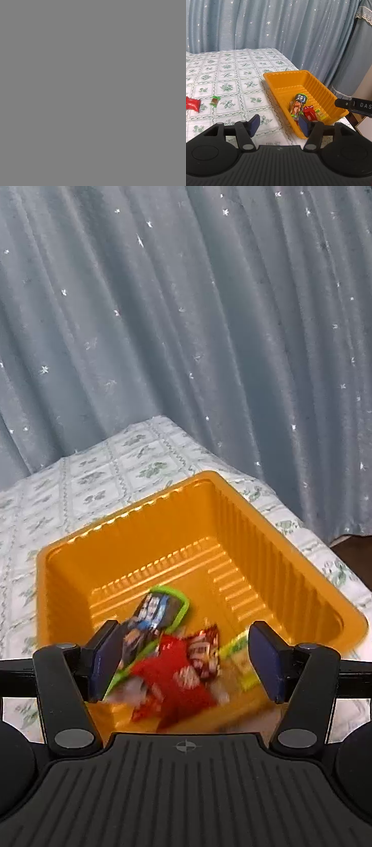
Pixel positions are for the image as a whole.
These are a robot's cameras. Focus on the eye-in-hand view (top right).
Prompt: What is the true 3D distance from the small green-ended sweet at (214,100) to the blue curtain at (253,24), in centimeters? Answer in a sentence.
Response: The Euclidean distance from the small green-ended sweet at (214,100) to the blue curtain at (253,24) measures 67.7 centimeters.

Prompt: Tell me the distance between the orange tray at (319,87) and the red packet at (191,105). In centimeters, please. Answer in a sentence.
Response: The 3D distance between the orange tray at (319,87) and the red packet at (191,105) comes to 47.2 centimeters.

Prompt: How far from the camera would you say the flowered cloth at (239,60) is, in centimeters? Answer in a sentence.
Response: From the viewpoint of this photo, the flowered cloth at (239,60) is 57.1 centimeters away.

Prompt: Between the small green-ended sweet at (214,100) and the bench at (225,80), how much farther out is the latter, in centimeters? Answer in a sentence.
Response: Subtracting the depth of the small green-ended sweet at (214,100) from that of the bench at (225,80) gives 10.4 centimeters.

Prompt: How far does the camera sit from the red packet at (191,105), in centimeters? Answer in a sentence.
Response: The range from the camera to the red packet at (191,105) is 25.8 centimeters.

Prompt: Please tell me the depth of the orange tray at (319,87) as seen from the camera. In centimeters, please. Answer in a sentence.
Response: Seen from the camera, the orange tray at (319,87) lies at a depth of 40.5 centimeters.

